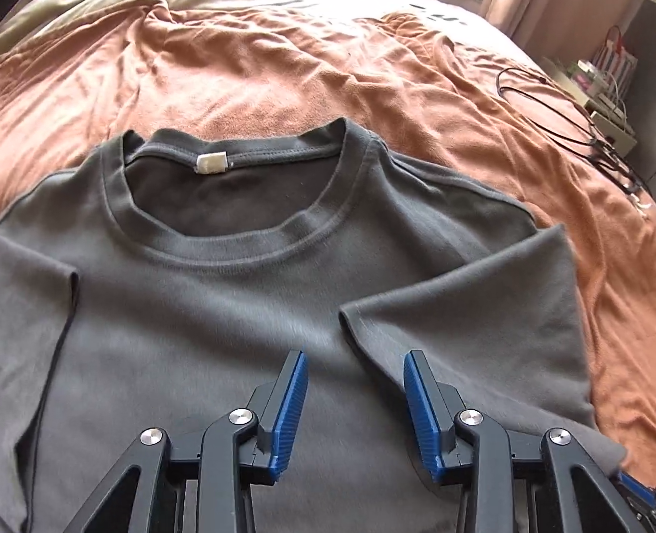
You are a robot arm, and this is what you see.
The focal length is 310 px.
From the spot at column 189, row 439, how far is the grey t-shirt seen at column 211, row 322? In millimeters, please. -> 92
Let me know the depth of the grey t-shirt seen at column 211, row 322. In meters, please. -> 0.157
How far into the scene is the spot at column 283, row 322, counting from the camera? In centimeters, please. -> 16.4
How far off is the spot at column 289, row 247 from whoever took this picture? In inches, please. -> 7.1
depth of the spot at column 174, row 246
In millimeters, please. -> 169
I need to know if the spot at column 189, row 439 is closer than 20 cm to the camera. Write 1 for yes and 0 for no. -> 1
